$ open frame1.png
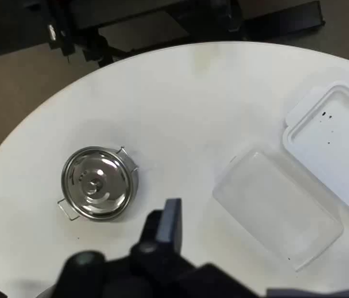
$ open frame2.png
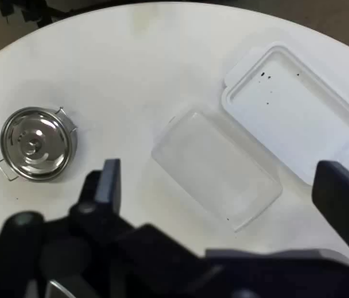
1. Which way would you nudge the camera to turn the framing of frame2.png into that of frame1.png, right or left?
Left
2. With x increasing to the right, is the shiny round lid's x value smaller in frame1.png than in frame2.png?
No
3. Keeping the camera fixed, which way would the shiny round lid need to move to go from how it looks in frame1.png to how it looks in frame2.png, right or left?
Left
